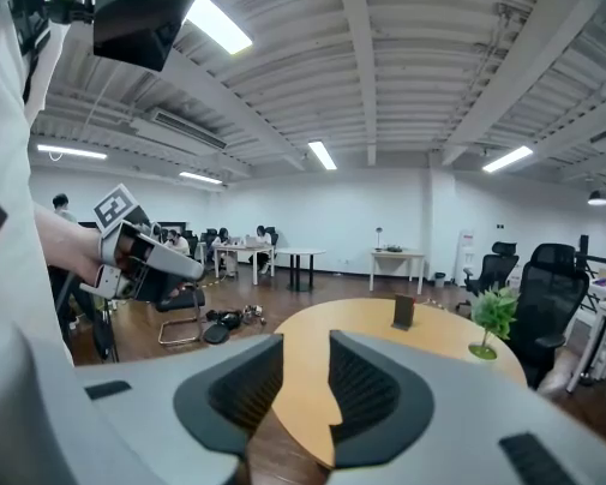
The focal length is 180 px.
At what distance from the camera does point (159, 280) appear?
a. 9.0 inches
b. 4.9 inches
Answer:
a.
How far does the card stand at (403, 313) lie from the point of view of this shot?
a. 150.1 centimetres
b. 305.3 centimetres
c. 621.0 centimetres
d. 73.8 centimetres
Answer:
d.
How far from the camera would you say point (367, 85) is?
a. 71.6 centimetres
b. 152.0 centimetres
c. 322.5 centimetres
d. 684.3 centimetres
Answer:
b.
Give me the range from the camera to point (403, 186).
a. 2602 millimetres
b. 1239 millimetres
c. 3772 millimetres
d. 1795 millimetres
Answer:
c.
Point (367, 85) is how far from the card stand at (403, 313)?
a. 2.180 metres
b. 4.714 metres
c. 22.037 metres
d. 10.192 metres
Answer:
a.
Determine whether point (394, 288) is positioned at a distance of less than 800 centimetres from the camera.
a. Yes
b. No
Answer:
a.
